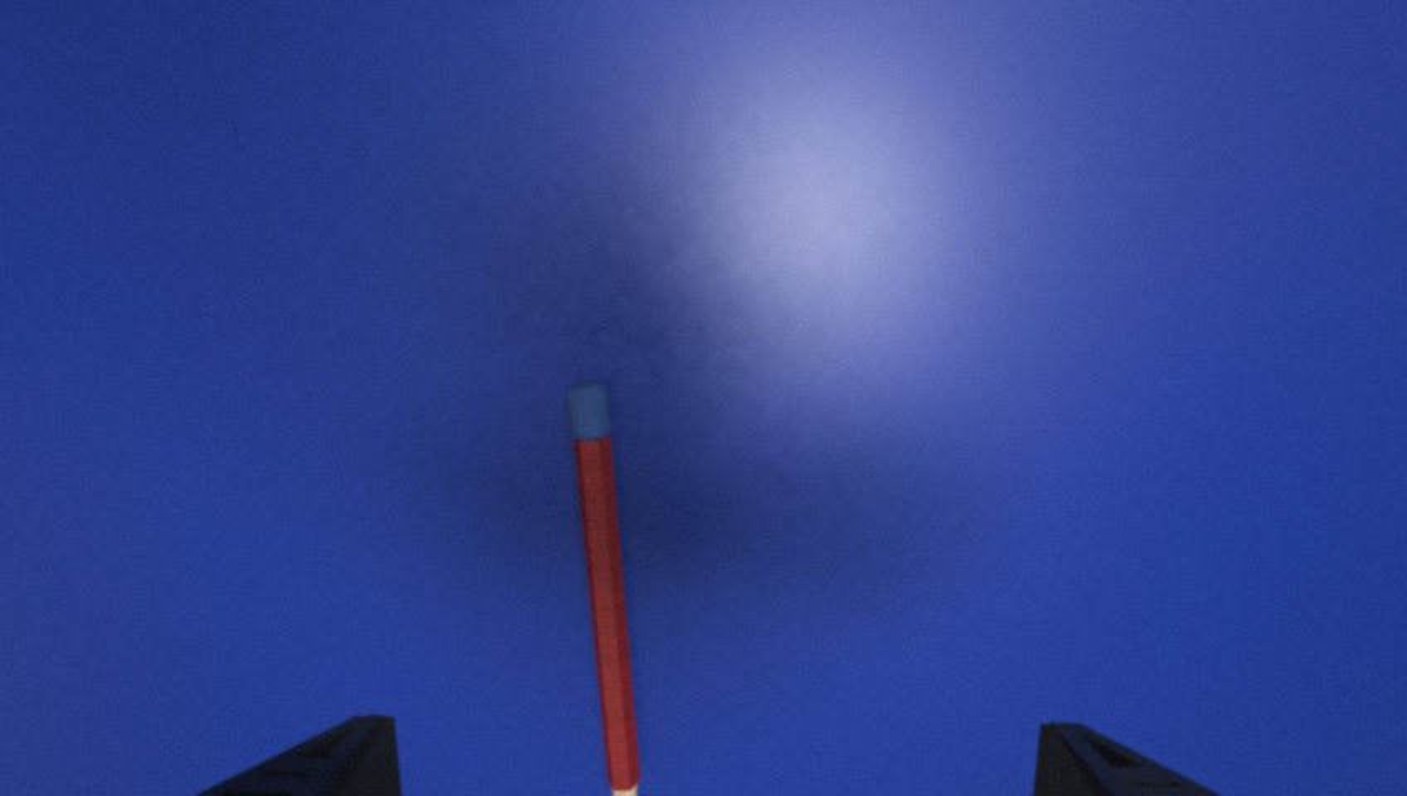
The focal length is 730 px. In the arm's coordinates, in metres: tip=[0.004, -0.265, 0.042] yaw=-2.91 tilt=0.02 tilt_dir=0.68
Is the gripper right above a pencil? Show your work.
Pencil: at (606, 582)
Spot straight below the gripper: (723, 483)
Gap right in the picture ≈ -0.033 m
Gap up in the picture ≈ -0.026 m
Picture right, in the arm's axes = (cos(yaw), sin(yaw)) = (cos(-2.91), sin(-2.91)) = (-0.973, -0.230)
Picture up, in the arm's axes = (-sin(yaw), cos(yaw)) = (0.230, -0.973)
Move = gap right × picture right + gap up × picture up = -0.033 × (-0.973, -0.230) + (-0.026) × (0.230, -0.973) = (0.026, 0.033) m
Target = tip + move = (0.004, -0.265) + (0.026, 0.033) = (0.030, -0.232) m
Distance to move = √(0.026² + 0.033²) = 0.042 m
Lined up (within 0.02 m)? 0.042 ≥ 0.02, so no
